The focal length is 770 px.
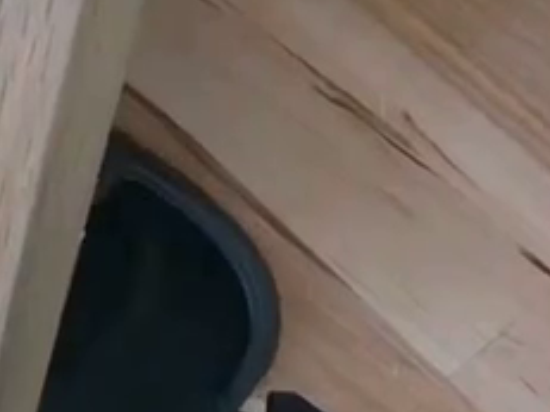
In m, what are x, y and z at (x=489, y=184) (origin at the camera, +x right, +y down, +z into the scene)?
(0.053, -0.005, 0.203)

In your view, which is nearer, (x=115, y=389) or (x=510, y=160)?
(x=510, y=160)

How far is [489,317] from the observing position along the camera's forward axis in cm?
20.6

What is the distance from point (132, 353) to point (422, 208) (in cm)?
10.0

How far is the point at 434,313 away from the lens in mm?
210

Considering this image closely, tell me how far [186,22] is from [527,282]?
11.6 centimetres

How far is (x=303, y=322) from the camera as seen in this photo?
223 millimetres

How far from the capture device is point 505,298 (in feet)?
0.669

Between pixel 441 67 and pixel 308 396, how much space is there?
9.7 centimetres

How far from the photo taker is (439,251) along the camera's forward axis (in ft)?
0.685

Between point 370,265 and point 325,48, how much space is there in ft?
0.194

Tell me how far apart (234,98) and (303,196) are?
0.111 ft

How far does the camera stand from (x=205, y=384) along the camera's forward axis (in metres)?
0.233

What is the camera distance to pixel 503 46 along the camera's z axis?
199 millimetres

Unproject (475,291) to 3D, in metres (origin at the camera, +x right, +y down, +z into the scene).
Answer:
(0.051, 0.023, 0.207)

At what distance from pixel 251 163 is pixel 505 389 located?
9.2cm

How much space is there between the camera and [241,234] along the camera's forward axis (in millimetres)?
226

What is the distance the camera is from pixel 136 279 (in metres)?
0.238

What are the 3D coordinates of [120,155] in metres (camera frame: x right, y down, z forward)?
(-0.048, -0.015, 0.237)

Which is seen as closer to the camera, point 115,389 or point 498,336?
point 498,336
